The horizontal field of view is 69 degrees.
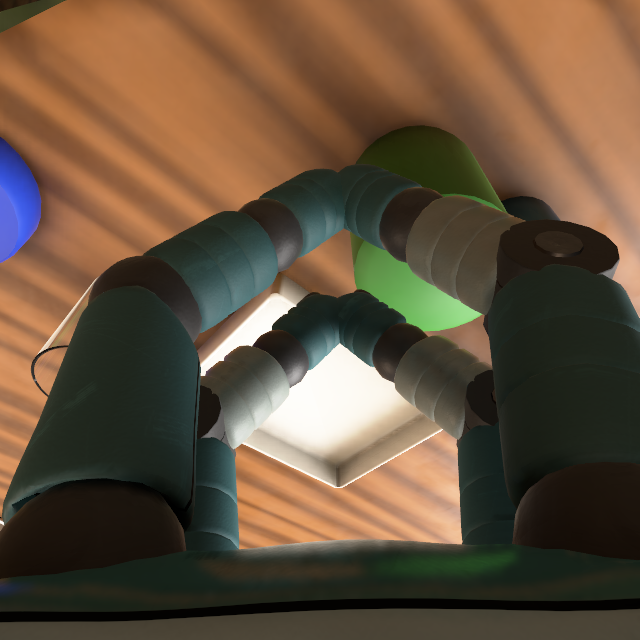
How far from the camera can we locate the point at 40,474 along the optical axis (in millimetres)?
48

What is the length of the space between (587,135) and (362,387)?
265mm

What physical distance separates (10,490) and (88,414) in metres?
0.010

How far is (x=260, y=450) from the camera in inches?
18.33

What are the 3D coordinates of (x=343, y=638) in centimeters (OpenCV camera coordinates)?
(0.2, 2.1, 3.1)

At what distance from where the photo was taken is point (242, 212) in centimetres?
9.6

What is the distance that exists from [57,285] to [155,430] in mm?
372

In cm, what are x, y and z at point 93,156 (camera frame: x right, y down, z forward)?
(-14.7, -10.6, 30.4)

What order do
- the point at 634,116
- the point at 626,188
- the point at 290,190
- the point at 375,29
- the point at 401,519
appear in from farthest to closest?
1. the point at 401,519
2. the point at 626,188
3. the point at 634,116
4. the point at 375,29
5. the point at 290,190

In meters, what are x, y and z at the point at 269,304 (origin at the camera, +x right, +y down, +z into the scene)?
(-0.041, -0.012, 0.378)

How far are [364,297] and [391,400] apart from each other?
0.338 meters

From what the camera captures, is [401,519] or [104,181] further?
[401,519]

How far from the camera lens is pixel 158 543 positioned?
4.6cm

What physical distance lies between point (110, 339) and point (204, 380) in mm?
48

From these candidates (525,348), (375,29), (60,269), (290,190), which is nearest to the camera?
(525,348)

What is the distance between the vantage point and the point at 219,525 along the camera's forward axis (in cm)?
8.4

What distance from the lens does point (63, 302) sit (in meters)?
0.383

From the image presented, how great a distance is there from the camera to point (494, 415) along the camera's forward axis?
95mm

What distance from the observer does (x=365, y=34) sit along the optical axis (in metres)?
0.258

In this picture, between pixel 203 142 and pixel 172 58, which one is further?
pixel 203 142

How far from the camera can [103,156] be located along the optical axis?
0.997ft

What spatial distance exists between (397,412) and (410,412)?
13 millimetres

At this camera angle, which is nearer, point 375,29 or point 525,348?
point 525,348
